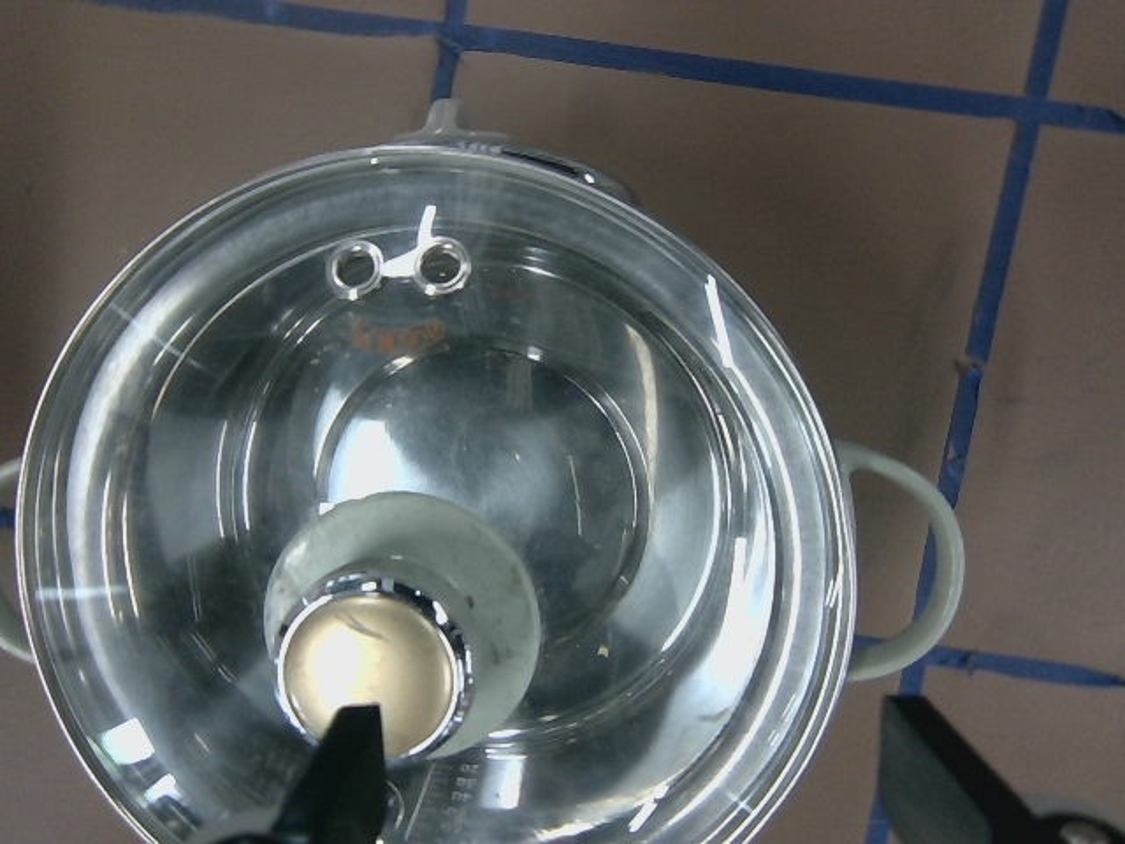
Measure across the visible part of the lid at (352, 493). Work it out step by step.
Real size ~ 23.6 cm
Endpoints: (21, 493), (842, 493)
Apparent size = 842 - 21 = 821 px
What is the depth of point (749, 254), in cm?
35.0
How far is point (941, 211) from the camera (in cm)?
34.2
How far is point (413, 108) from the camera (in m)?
0.352
